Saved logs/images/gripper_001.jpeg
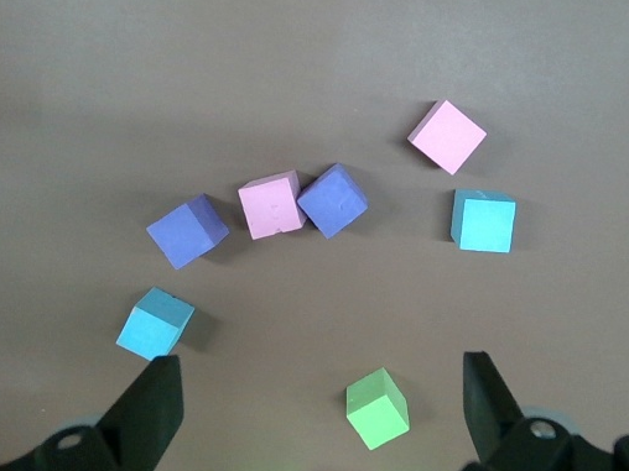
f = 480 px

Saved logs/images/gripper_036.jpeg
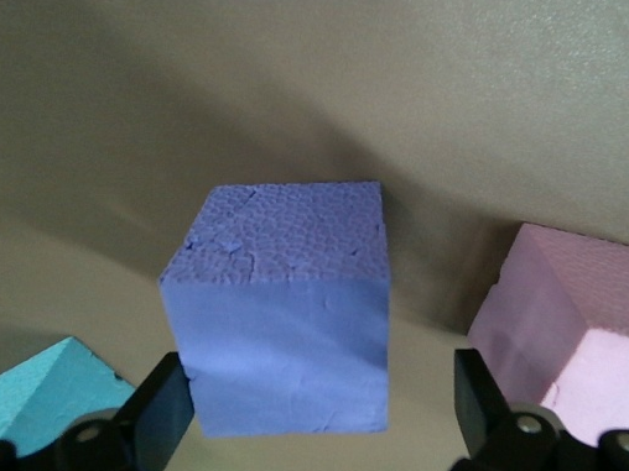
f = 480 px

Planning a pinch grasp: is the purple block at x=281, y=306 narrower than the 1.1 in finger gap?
Nope.

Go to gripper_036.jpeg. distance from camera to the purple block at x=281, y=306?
The purple block at x=281, y=306 sits about 5.0 in away.

